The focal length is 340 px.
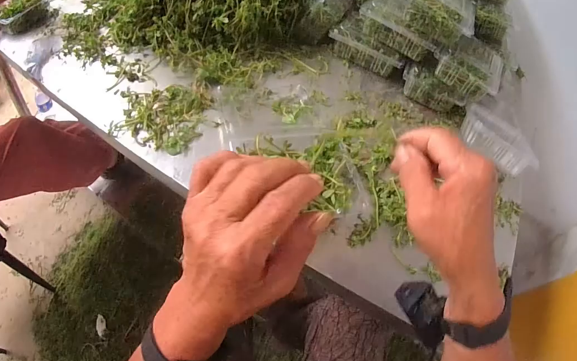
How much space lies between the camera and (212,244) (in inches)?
7.26

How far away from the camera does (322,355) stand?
0.475 metres

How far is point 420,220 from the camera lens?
0.684 ft

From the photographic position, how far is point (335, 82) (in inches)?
20.37

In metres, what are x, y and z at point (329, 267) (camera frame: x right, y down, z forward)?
(0.043, 0.091, 0.349)

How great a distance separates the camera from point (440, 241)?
0.667ft

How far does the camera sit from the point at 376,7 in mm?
470

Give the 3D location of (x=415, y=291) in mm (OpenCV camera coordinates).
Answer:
(108, 95, 267)

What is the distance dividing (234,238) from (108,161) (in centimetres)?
84.5

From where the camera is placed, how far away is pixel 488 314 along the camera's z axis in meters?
0.209

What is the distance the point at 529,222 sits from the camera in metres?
1.011

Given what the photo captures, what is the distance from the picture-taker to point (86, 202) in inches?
42.92

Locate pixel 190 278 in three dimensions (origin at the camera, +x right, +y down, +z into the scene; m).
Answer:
(-0.066, 0.065, 0.215)

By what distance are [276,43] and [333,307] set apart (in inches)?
17.09
